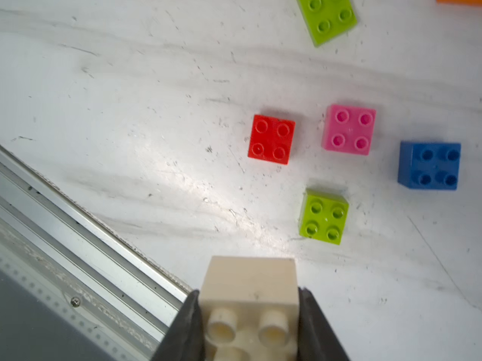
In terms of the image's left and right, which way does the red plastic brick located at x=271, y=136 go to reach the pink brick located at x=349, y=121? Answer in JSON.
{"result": "right"}
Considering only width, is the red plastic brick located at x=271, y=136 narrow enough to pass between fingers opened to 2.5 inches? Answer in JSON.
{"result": true}
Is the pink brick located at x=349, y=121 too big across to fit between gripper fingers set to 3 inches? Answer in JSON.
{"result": false}
